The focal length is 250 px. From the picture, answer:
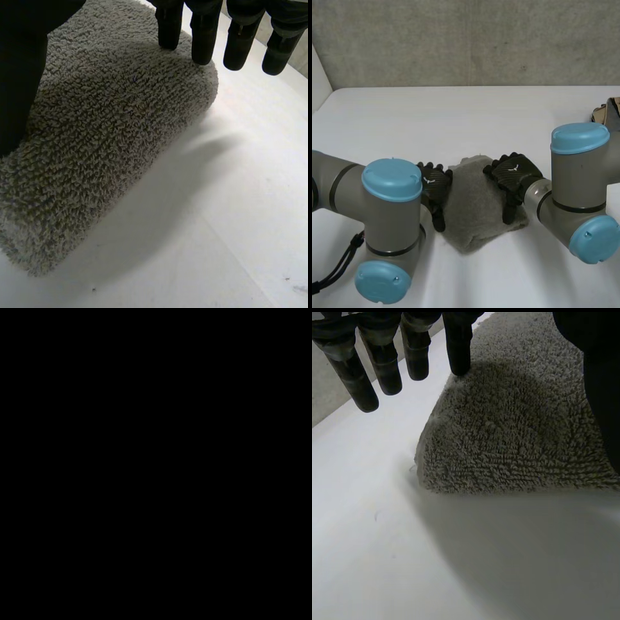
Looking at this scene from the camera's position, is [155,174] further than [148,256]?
Yes

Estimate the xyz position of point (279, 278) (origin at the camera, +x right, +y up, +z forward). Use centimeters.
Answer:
(7.5, -7.5, 15.0)

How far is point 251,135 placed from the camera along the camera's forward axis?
0.25 metres

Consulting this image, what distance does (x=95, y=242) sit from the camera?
0.12 m

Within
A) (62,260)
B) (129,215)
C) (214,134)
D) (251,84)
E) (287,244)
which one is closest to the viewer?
(62,260)

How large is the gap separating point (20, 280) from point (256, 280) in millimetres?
122

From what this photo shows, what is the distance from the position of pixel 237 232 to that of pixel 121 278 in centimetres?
8.2

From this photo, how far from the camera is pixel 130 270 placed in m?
0.12

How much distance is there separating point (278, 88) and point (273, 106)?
0.275 feet

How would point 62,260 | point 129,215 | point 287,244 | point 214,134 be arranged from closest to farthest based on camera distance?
1. point 62,260
2. point 129,215
3. point 287,244
4. point 214,134

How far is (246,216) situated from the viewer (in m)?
0.17

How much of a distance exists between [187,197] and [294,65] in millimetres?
567

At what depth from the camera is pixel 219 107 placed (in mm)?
266

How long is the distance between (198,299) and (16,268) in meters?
0.08

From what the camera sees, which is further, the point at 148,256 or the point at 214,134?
the point at 214,134

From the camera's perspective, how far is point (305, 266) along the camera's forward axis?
0.17 meters

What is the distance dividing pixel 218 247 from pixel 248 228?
3.2cm

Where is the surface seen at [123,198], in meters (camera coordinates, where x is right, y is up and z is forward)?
(-0.017, -0.025, 0.143)

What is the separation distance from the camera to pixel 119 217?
0.13 m

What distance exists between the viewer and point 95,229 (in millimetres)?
124

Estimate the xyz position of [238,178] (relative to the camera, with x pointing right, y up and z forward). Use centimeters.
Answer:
(6.6, -1.9, 19.8)

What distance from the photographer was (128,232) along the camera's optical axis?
130 mm

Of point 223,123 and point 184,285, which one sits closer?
point 184,285
